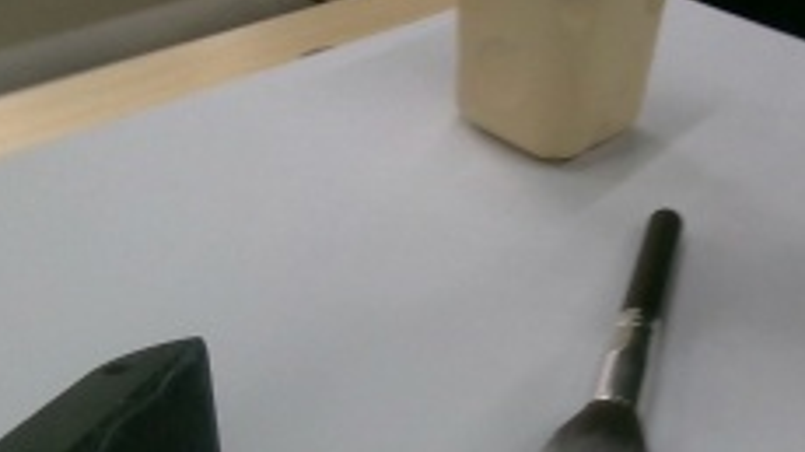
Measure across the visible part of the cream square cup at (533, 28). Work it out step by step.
Real size: about 9.6 cm
Edge pixels: (460, 28), (659, 28)
Apparent size = 659 - 460 = 199 px
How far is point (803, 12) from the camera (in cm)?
91.9
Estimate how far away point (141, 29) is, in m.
1.50
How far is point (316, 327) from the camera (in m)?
0.29
